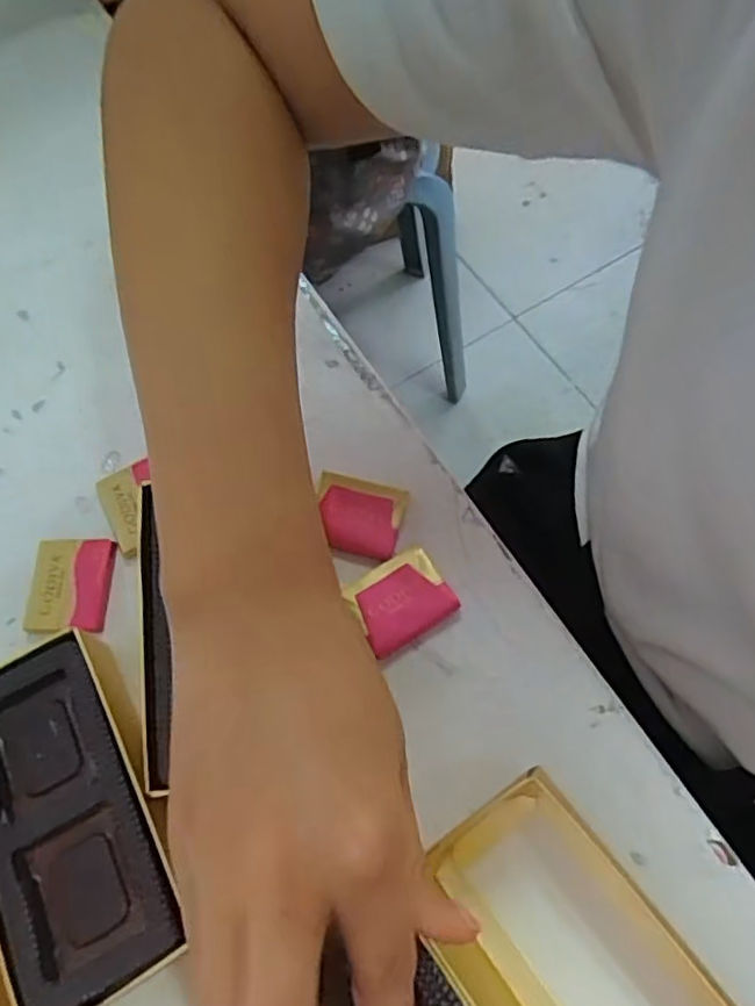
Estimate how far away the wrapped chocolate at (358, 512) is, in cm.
29.4
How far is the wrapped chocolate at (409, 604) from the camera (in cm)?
28.0
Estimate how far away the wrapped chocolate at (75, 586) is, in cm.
29.4
